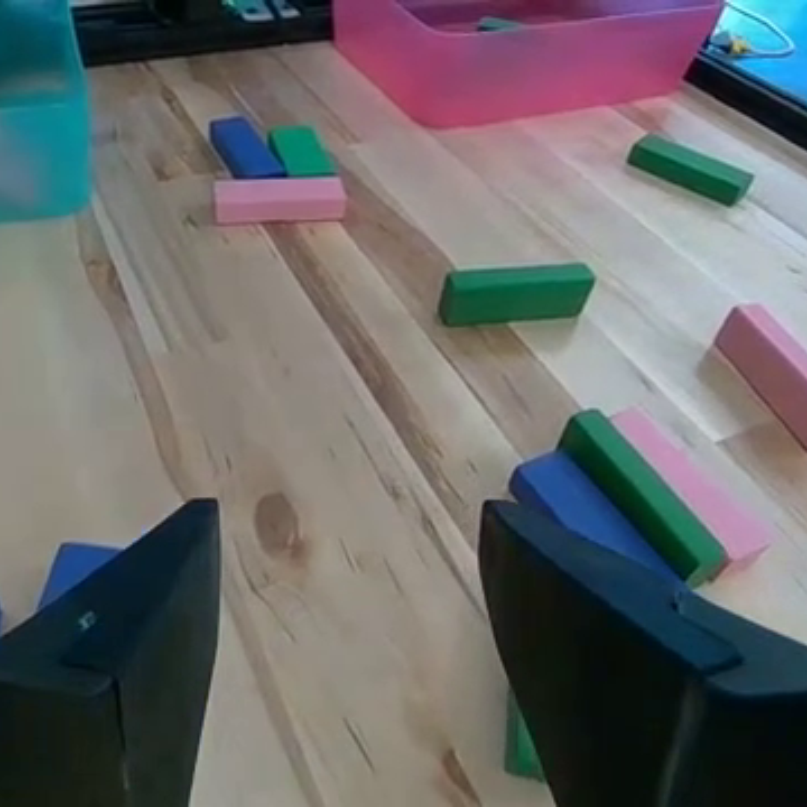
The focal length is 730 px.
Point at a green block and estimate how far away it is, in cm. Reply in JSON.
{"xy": [671, 160], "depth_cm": 47.2}
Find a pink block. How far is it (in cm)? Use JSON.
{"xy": [801, 391], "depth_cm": 32.0}
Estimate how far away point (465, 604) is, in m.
0.260
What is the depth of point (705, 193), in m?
0.467
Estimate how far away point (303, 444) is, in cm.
30.8
